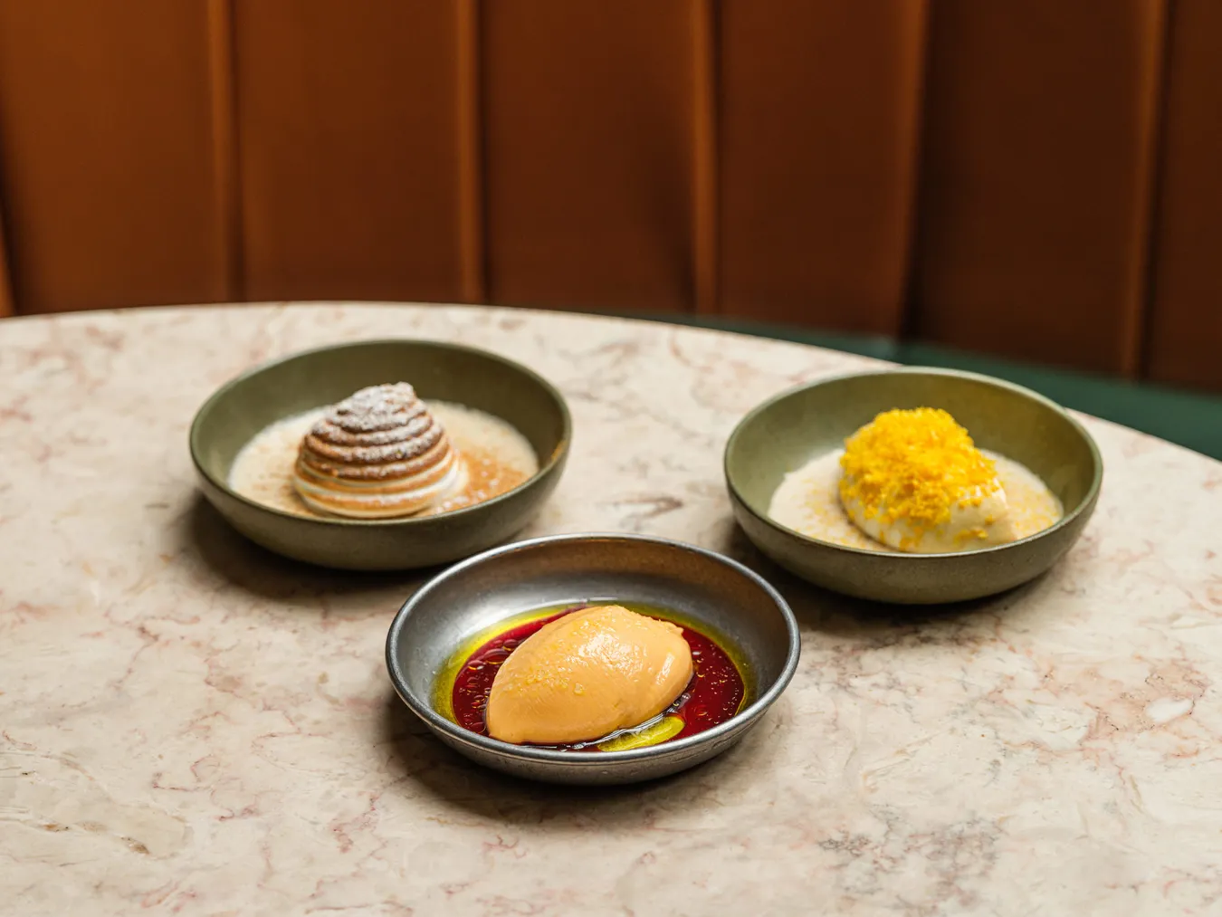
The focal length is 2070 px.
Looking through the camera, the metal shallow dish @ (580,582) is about 85 centimetres away.
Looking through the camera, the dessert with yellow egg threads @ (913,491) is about 85 centimetres away.
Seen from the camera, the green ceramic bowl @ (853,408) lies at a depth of 97 centimetres.
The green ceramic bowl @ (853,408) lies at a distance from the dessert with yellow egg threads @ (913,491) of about 12 centimetres.
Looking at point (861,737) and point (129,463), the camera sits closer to point (861,737).
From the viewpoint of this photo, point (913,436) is 87 centimetres away.
